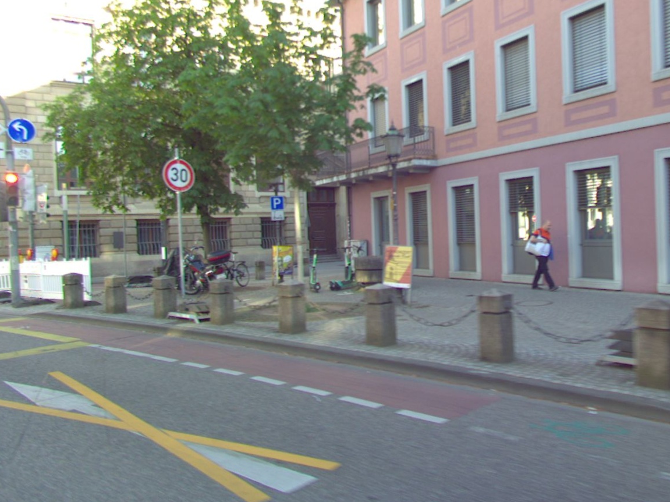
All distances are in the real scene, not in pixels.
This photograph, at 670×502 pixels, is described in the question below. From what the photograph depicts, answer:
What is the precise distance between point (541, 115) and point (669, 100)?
3520mm

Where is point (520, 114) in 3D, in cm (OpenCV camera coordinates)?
(488, -349, 1469)

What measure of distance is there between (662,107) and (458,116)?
22.5 ft

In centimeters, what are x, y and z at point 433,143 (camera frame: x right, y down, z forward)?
(316, -333, 1820)

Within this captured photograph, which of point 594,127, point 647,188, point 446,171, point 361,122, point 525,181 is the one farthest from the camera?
point 446,171

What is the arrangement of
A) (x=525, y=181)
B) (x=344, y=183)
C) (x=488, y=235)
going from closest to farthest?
(x=525, y=181) < (x=488, y=235) < (x=344, y=183)

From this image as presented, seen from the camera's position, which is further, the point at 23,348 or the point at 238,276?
the point at 238,276

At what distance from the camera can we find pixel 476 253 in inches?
667

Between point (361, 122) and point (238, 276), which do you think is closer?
point (361, 122)

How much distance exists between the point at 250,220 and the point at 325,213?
515 cm

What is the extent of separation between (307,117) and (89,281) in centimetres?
664

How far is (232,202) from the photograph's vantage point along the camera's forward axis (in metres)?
16.8

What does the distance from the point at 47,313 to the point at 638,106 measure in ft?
46.0

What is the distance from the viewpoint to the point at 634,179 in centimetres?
1179

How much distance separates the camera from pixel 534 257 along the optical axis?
519 inches

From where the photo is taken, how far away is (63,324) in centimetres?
1246

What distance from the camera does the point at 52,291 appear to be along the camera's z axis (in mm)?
15255

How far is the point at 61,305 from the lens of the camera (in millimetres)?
13613

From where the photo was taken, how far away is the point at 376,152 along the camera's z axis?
21530 millimetres

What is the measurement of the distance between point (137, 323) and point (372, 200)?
12.0m

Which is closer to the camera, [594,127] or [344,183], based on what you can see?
[594,127]

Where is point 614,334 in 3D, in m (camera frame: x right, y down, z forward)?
(4.15, 1.22, 8.20)

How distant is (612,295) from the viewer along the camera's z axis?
12.3m
